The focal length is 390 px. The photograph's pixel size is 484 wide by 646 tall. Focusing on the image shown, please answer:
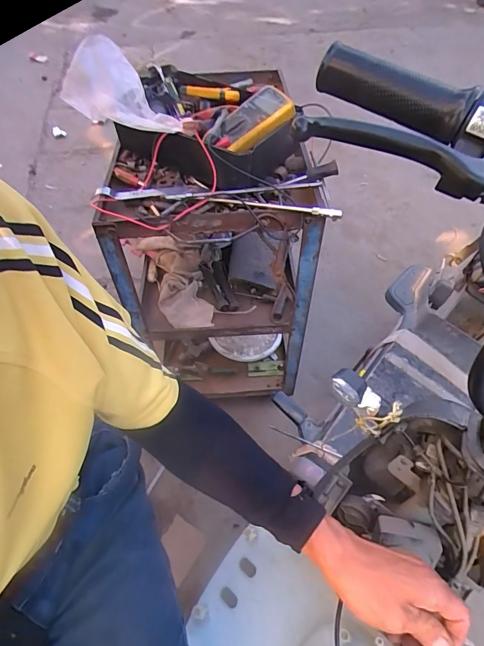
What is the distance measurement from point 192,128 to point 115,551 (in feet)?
2.039

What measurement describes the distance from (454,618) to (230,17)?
8.779ft

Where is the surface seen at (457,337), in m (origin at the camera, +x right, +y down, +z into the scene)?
(0.526, 0.034, 0.949)

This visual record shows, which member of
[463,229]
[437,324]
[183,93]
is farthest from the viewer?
[463,229]

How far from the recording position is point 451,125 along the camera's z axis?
0.275 meters

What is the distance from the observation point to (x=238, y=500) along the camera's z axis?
411 mm

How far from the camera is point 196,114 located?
0.735 meters

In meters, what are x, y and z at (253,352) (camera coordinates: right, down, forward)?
(0.037, 0.091, 1.185)

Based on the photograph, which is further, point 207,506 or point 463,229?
point 463,229

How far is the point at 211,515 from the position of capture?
3.440ft

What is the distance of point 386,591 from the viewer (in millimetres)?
341

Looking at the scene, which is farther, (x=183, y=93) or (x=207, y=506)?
(x=207, y=506)

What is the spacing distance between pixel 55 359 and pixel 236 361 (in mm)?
887

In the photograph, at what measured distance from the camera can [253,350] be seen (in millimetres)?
1188

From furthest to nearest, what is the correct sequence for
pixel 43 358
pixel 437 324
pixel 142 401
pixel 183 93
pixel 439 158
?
pixel 437 324
pixel 183 93
pixel 142 401
pixel 43 358
pixel 439 158

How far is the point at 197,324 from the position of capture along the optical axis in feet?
2.964

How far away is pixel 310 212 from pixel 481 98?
38.4cm

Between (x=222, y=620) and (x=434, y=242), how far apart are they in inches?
59.85

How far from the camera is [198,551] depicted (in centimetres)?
100.4

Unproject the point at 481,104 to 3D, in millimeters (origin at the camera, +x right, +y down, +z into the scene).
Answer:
(159, -145, 258)

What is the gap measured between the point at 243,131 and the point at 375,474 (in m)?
0.587

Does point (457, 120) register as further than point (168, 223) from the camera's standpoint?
No

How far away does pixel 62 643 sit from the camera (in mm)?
418
